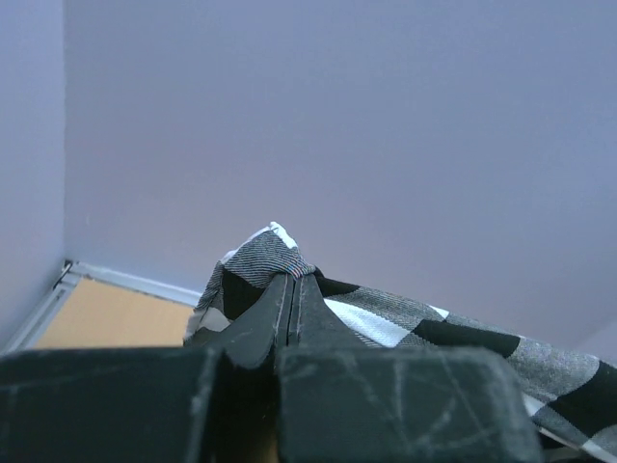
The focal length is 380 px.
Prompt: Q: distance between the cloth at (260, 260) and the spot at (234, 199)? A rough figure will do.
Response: 55 centimeters

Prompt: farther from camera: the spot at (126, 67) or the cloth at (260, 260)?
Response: the spot at (126, 67)

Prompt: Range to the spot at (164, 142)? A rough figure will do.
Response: 61 centimeters

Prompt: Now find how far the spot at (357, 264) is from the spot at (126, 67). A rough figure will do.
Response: 52 centimeters

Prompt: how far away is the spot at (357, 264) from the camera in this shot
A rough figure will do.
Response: 76 centimeters

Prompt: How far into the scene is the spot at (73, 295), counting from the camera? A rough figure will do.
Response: 72 centimeters

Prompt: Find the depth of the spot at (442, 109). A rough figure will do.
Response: 56 centimeters

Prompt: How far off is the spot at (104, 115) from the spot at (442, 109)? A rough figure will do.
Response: 52 centimeters

